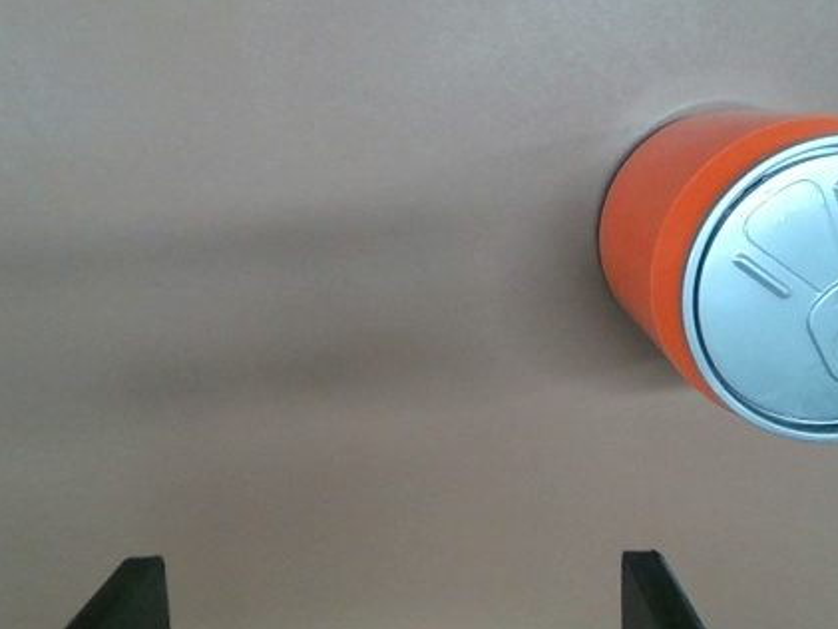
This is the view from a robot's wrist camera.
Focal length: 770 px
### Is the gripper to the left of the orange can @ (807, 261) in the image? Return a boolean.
True

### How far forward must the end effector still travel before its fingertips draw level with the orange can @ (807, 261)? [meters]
0.236

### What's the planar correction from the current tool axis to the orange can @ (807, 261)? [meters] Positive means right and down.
(0.199, -0.044)

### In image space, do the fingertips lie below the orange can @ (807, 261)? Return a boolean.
True

